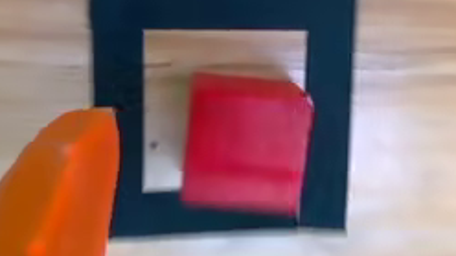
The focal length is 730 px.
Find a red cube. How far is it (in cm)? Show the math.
Pixel: (249, 120)
Edge pixels: (188, 138), (305, 150)
Size in the image = √((305 − 188)² + (150 − 138)²) = 118 px
True size ≈ 4.0 cm
Depth = focal length × true size / size in the image = 730 × 4.0 / 118 = 24.7 cm
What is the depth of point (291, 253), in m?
0.296
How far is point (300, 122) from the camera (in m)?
0.247
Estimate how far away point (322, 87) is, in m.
0.288
